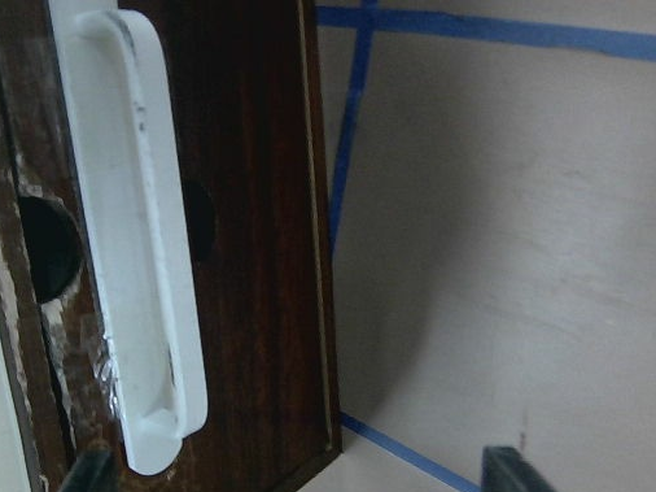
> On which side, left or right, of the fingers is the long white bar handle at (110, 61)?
Left.
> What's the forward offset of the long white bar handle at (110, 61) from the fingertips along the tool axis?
81 mm.
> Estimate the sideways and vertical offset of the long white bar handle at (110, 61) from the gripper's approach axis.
64 mm left, 113 mm up.
